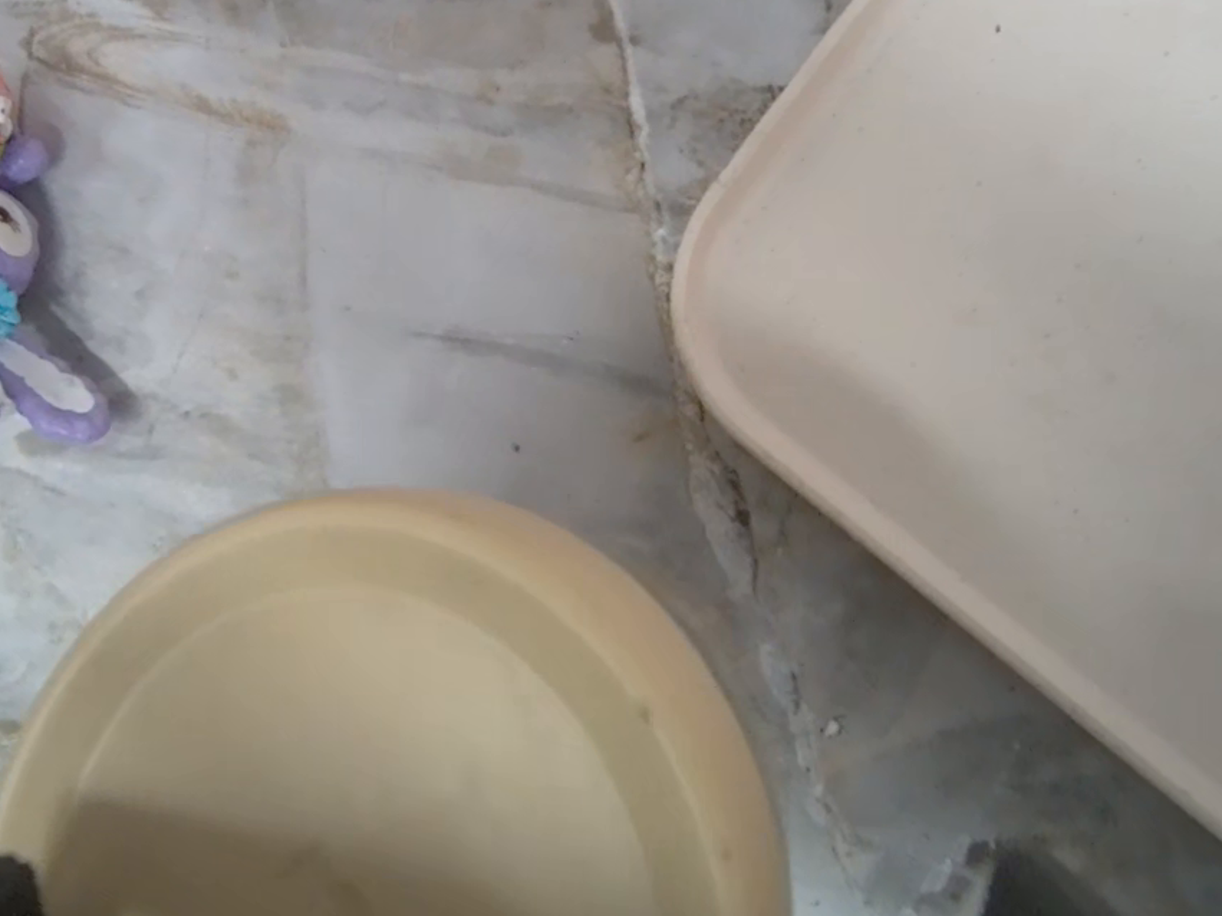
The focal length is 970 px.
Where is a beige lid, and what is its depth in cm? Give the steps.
Location: (388, 819)
Opposite edges: (26, 857), (781, 857)
Apparent span = 781 - 26 = 755 px
True span ≈ 7.4 cm
Distance = focal length · true span / apparent span = 970 · 7.4 / 755 = 9.5 cm
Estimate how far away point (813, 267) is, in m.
0.204
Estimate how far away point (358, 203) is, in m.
0.226
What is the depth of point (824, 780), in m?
0.189
